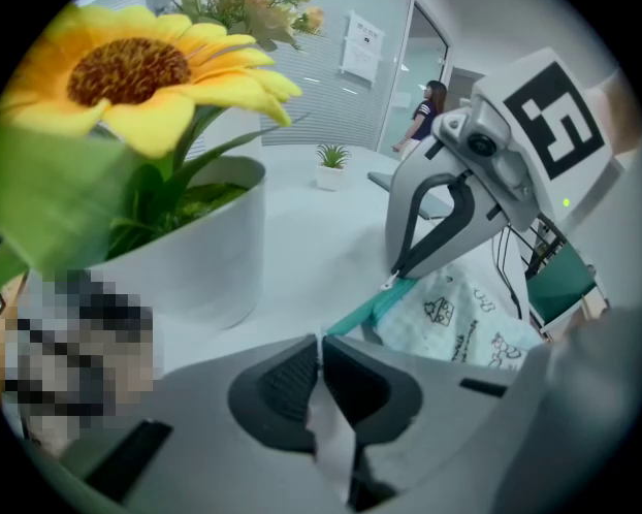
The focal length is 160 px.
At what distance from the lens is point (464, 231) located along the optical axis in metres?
0.091

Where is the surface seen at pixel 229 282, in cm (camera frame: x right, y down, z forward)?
(-4.3, 1.2, 6.6)

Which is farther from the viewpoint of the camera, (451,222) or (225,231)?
(451,222)

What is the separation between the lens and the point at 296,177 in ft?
1.090

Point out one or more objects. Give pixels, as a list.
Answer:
- pouch (469, 320)

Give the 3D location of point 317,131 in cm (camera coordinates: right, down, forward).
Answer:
(-2.5, -84.8, 88.9)

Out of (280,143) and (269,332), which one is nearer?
(269,332)

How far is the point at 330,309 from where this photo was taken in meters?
0.128

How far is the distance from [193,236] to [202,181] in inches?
3.74

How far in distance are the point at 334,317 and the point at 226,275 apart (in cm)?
9.2

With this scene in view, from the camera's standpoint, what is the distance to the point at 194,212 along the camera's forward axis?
78 millimetres

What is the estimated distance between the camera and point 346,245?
0.187 m

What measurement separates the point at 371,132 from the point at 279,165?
1.219 meters

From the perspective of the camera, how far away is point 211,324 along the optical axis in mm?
86

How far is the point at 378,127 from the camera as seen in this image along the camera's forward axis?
1098 millimetres

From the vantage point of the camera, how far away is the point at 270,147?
577mm

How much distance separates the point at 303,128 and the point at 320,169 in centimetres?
87.6
